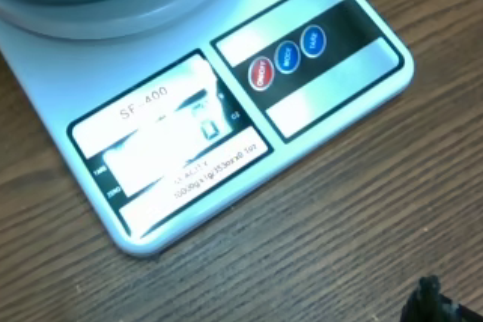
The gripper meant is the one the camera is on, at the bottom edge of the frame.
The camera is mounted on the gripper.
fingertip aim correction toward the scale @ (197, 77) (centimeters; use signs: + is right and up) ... +1, +0
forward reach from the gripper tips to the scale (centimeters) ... 13
